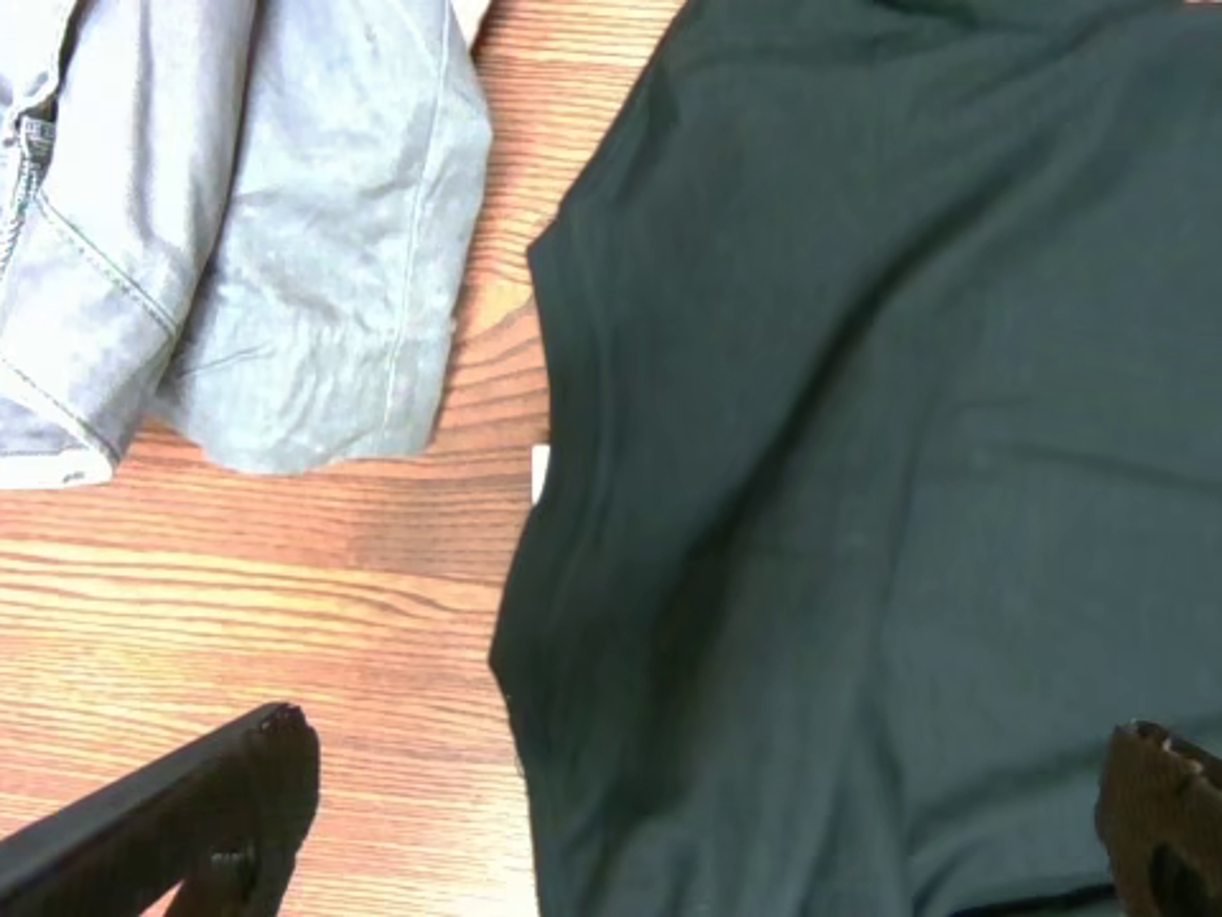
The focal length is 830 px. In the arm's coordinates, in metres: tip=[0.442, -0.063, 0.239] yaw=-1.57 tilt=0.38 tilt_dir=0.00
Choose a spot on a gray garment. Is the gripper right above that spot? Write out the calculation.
Gray garment: pixel (192, 194)
Spot straight below the gripper: (711, 500)
Error right in the image ~ -0.145 m
Error up in the image ~ 0.096 m
Image right, in the arm's axes = (cos(yaw), sin(yaw)) = (cos(-1.57), sin(-1.57)) = (0.001, -1.000)
Image up, in the arm's axes = (-sin(yaw), cos(yaw)) = (1.000, 0.001)
Move = error right * image right + error up * image up = -0.145 * (0.001, -1.000) + 0.096 * (1.000, 0.001) = (0.096, 0.145) m
New position = tip + move = (0.442, -0.063) + (0.096, 0.145) = (0.538, 0.082) m
Distance to move = sqrt(0.096**2 + 0.145**2) = 0.174 m
Lined up (within 0.02 m)? 0.174 >= 0.02, so no
